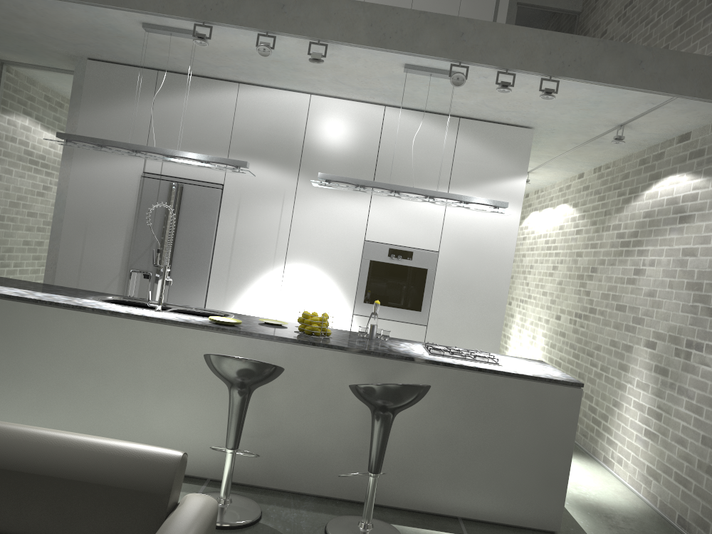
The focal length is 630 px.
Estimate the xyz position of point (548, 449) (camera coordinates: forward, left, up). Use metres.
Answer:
(4.00, -1.22, -1.16)

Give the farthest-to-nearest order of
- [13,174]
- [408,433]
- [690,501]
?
[13,174] > [690,501] > [408,433]

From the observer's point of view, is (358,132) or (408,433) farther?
(358,132)

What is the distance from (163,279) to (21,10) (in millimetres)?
2397

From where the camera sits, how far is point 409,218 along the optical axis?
19.3 ft

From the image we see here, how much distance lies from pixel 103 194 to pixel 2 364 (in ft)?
7.49

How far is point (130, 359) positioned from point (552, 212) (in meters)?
6.33

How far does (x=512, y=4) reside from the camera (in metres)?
8.76

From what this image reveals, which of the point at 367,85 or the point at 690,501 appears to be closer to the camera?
the point at 690,501

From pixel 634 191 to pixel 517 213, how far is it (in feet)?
4.01

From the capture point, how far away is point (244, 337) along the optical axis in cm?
399

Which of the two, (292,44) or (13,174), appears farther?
(13,174)

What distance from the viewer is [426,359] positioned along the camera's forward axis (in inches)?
157

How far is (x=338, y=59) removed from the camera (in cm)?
476

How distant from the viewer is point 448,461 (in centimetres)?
400

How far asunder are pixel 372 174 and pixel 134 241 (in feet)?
7.52

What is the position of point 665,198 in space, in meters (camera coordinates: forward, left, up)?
(5.43, -2.66, 0.59)

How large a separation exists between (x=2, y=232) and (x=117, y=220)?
1576mm

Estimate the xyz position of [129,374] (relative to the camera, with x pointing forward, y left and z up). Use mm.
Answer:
(3994, 1433, -677)

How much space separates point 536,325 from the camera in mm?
8559

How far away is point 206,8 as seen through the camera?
4.36 meters

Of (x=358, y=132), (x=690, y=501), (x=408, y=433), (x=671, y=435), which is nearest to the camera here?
(x=408, y=433)

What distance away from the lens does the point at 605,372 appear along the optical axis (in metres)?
6.10
